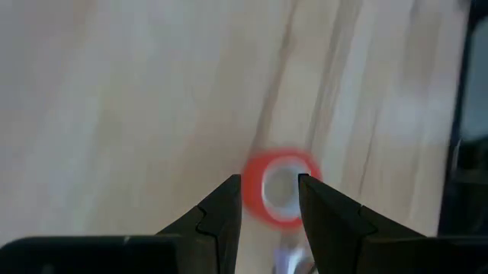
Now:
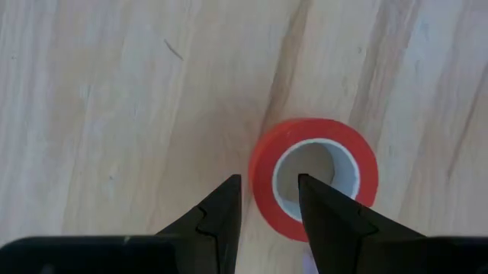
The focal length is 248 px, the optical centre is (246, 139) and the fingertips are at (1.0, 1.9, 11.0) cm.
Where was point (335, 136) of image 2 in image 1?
[298, 160]
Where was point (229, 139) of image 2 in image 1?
[227, 162]
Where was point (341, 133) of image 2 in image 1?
[302, 158]
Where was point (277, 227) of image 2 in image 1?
[264, 223]
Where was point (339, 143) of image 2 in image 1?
[301, 164]
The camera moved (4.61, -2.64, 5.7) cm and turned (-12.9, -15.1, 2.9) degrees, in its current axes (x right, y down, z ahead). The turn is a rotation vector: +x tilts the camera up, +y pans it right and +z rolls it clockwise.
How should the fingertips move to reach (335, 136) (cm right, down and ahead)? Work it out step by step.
Match in image 1: (298, 160)
Lens distortion: small
Corrected for the turn = (298, 160) rotated by (12.9, 15.1, -2.9) degrees = (373, 98)
Shift in x = 373 − 335 = 38 px
Pixels from centre = 373 − 246 = 127 px
Depth = (focal length × move right − pixels from centre × move ahead) / shift = (248 × 4.61 − 127 × 5.7) / 38 = (1143.28 − 723.9) / 38 = 419.38 / 38 = 11.0 cm
Right of the camera = (x − centre x) × depth / focal length = (335 − 246) × 11.0 / 248 = 3.9 cm
Down from the camera = (y − centre y) × depth / focal length = (136 − 139) × 11.0 / 248 = -0.1 cm
From the fingertips = (right, down, depth) − fingertips = (3.9, -0.1, 11.0) − (1.0, 1.9, 11.0) = (2.9, -2.0, 0.0) cm
Between the fingers? no
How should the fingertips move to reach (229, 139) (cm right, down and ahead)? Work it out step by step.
Match in image 1: (227, 162)
Lens distortion: small
Corrected for the turn = (227, 162) rotated by (12.9, 15.1, -2.9) degrees = (293, 105)
Shift in x = 293 − 229 = 64 px
Pixels from centre = 293 − 246 = 47 px
Depth = (focal length × move right − pixels from centre × move ahead) / shift = (248 × 4.61 − 47 × 5.7) / 64 = (1143.28 − 267.9) / 64 = 875.38 / 64 = 13.7 cm
Right of the camera = (x − centre x) × depth / focal length = (229 − 246) × 13.7 / 248 = -0.9 cm
Down from the camera = (y − centre y) × depth / focal length = (139 − 139) × 13.7 / 248 = 0.0 cm
From the fingertips = (right, down, depth) − fingertips = (-0.9, 0.0, 13.7) − (1.0, 1.9, 11.0) = (-1.9, -1.9, 2.7) cm
Between the fingers? no
